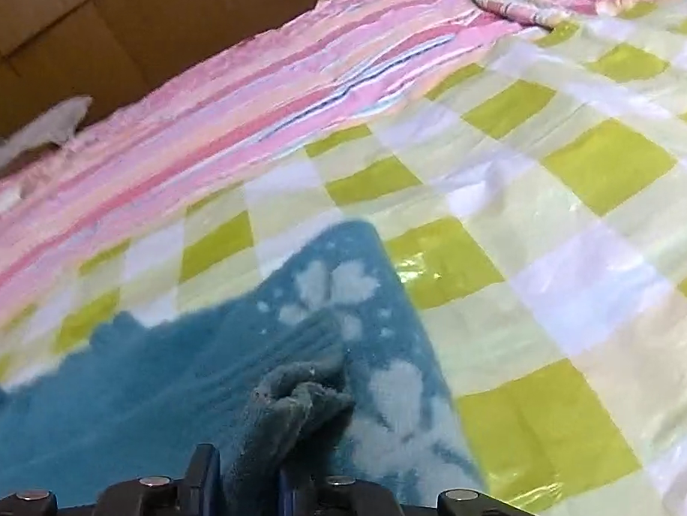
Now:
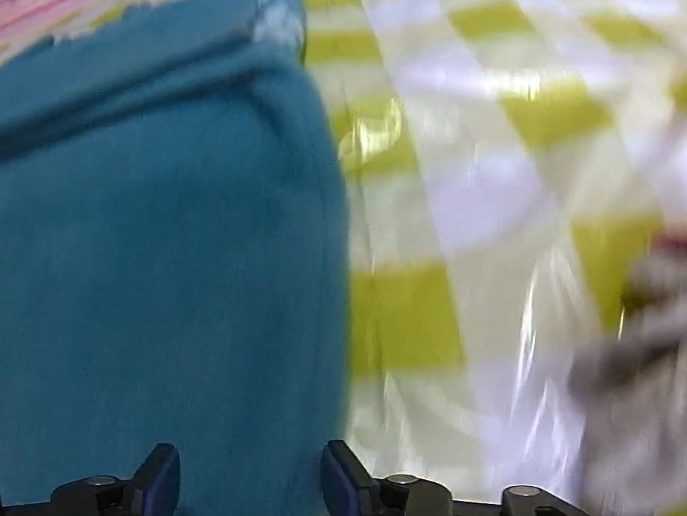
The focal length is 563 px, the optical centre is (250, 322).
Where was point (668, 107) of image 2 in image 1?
out of view
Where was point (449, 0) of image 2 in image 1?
[650, 235]
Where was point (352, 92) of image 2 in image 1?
out of view
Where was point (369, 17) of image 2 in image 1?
[538, 311]
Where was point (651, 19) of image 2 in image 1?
out of view
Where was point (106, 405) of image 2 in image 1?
out of view
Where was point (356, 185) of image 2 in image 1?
out of view
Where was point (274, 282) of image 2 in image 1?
out of view
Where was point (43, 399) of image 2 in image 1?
out of view
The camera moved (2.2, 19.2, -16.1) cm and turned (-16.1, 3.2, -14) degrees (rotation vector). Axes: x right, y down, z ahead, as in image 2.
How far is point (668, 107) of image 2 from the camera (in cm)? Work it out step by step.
Match in image 1: out of view, so can't triangulate
Depth ≈ 23.3 cm
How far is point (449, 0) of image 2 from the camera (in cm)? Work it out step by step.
Match in image 1: (650, 235)
Lens distortion: too large to triangulate
Depth ≈ 35.2 cm
